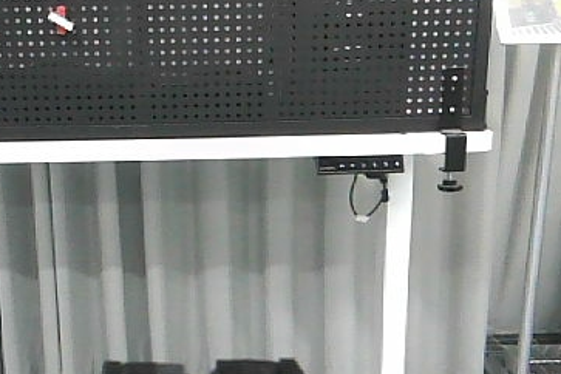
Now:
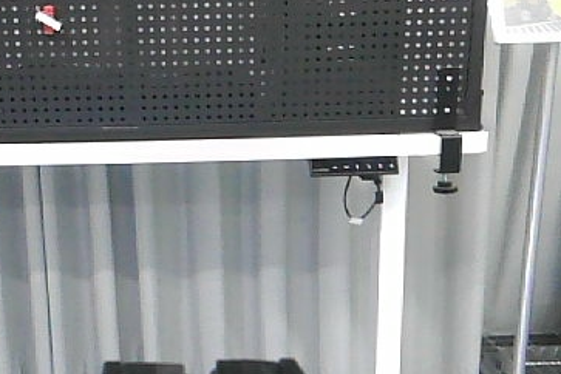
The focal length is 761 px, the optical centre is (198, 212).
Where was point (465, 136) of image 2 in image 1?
[470, 135]
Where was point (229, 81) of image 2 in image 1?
[237, 80]
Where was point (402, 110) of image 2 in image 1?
[408, 109]
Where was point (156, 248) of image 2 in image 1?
[164, 245]
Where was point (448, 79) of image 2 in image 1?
[454, 79]
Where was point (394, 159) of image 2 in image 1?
[400, 158]
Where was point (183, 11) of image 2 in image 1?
[192, 12]
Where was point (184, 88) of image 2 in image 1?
[193, 88]
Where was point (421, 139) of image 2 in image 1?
[426, 138]
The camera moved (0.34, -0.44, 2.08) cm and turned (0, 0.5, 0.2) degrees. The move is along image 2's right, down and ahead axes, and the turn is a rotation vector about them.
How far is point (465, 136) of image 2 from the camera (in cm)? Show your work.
Same point in image 1: (470, 135)
Lens distortion: small
Without the rotation = (470, 135) rotated by (0, -0.5, -0.2) degrees = (462, 134)
Shift in x = 462 − 465 = -3 px, too small to triangulate
Depth ≈ 112.0 cm
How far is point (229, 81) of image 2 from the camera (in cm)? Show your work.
Same point in image 1: (237, 80)
Lens distortion: small
Without the rotation = (237, 80) rotated by (0, -0.5, -0.2) degrees = (230, 80)
Shift in x = 230 − 229 = 1 px, too small to triangulate
Depth ≈ 110.7 cm
